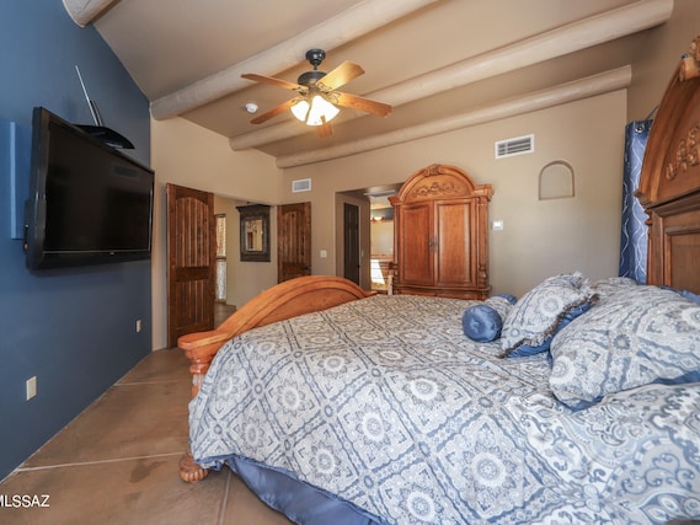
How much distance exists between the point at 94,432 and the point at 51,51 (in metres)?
2.53

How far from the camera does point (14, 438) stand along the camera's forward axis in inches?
59.0

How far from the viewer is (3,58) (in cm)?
147

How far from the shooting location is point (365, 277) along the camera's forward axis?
253 inches

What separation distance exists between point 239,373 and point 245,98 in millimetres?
3275

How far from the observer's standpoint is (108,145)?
207 centimetres

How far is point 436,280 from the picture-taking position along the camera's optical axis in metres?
3.66

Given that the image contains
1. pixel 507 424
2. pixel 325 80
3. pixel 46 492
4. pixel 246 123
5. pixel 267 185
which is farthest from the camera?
pixel 267 185

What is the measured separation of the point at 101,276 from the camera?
241 centimetres

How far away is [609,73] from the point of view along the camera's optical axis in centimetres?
313

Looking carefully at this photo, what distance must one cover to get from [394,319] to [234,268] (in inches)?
199

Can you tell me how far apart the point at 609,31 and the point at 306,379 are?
10.9 ft

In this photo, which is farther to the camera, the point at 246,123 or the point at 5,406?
the point at 246,123

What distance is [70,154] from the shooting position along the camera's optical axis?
167cm

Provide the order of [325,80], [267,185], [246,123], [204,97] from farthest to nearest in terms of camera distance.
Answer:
[267,185], [246,123], [204,97], [325,80]

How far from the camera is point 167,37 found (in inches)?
97.4

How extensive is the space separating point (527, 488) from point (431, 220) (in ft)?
10.2

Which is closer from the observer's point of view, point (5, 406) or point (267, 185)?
point (5, 406)

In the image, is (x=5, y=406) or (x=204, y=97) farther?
(x=204, y=97)

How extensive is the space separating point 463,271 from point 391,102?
2.06m

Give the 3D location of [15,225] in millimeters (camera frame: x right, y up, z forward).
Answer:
(-1817, 199, 1508)

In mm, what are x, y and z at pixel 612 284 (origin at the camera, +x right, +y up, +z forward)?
(1421, -122, 1694)

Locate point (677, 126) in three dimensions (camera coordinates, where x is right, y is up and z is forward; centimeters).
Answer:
(150, 63, 145)
